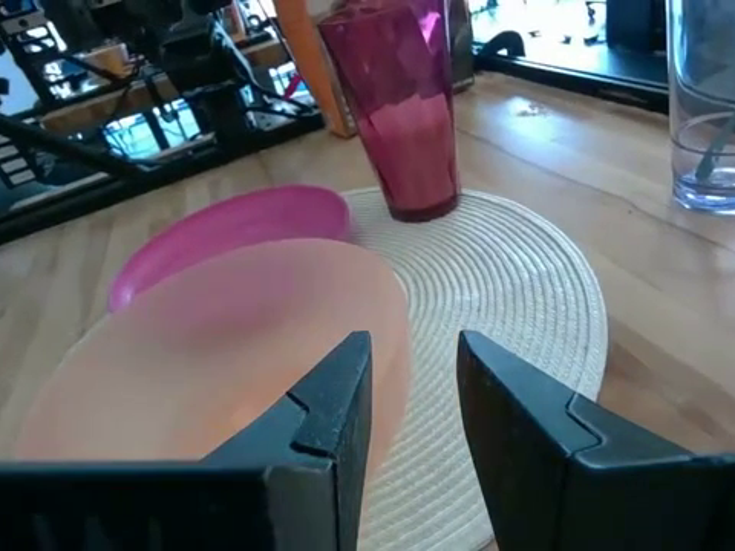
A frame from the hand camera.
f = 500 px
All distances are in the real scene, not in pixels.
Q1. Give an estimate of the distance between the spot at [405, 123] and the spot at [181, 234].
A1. ~24.4 cm

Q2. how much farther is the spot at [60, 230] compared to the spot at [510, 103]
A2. ~9.8 cm

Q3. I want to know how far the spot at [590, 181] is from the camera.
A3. ~38.6 cm

